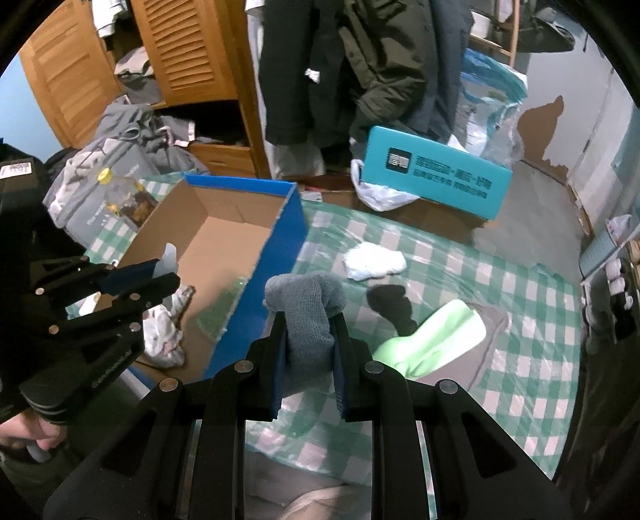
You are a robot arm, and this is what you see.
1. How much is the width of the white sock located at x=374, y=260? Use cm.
5 cm
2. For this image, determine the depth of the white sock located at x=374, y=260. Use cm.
34 cm
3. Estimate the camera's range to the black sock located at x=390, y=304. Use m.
0.32 m
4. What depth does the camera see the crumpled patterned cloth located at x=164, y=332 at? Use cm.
31 cm
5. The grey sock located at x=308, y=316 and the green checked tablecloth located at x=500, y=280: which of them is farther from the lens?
The green checked tablecloth
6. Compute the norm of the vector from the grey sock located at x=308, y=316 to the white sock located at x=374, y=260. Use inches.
10 in
